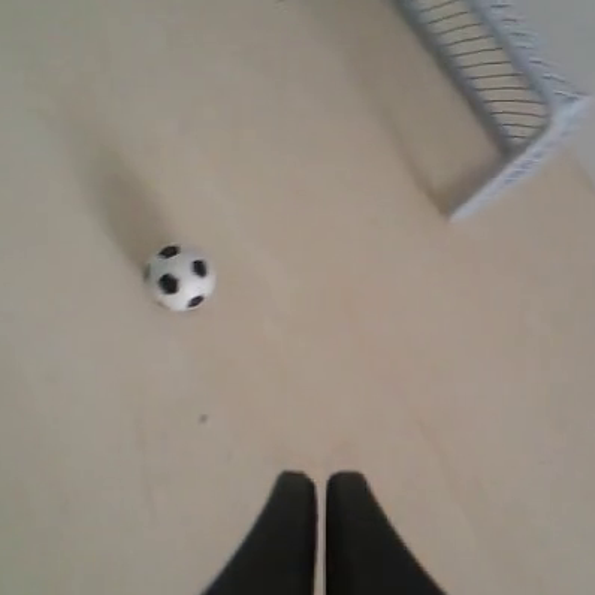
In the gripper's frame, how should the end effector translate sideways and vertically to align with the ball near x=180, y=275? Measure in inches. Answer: You'd move 2.9 in to the left and 1.3 in down.
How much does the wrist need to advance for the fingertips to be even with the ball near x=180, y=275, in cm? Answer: Looks like 25.5 cm.
